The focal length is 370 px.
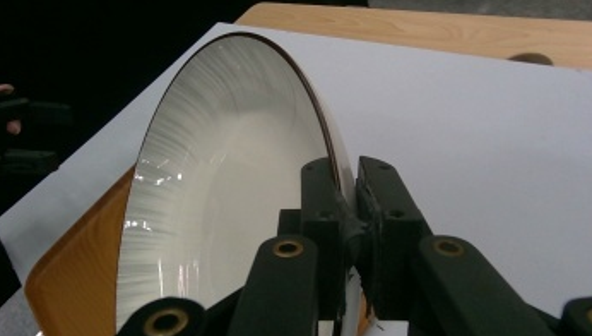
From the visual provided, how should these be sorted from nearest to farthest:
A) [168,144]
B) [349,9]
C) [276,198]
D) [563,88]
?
[276,198], [168,144], [563,88], [349,9]

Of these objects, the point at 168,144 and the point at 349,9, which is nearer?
the point at 168,144

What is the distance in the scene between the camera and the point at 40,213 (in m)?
0.548

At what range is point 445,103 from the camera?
0.371 m

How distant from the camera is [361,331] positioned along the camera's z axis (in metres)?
0.266

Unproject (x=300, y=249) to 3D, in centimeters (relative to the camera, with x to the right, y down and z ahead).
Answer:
(0.1, 1.5, 6.9)

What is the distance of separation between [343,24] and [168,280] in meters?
0.483

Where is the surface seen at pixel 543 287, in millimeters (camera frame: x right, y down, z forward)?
(166, 80, 240)

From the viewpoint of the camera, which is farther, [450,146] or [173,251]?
[450,146]

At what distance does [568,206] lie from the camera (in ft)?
0.865

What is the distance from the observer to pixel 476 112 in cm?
34.9

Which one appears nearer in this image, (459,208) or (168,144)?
(168,144)

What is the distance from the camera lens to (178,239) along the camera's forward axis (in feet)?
0.715

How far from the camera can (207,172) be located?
8.24 inches

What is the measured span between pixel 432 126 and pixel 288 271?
1.091 feet

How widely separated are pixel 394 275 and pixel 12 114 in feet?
1.532

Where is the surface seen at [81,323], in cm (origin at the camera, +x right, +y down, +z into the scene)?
(-21.5, 15.5, 38.2)

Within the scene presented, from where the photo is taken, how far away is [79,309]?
0.394m

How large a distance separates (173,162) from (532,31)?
1.384ft

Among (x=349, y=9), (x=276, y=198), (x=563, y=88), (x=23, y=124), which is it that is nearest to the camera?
(x=276, y=198)

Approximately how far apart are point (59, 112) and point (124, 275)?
0.307 metres

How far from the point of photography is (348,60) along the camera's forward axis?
480 mm

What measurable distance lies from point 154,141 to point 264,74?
0.086 metres
